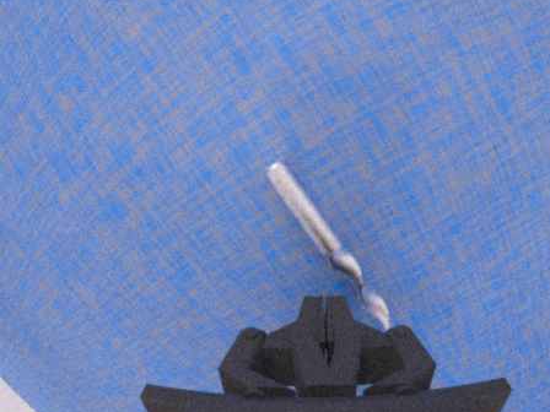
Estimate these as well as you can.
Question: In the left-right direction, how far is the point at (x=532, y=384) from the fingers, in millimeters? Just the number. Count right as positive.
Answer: 133

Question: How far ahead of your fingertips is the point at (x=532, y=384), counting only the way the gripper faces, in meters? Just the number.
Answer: 0.011

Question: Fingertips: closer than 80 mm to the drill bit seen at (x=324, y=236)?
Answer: Yes

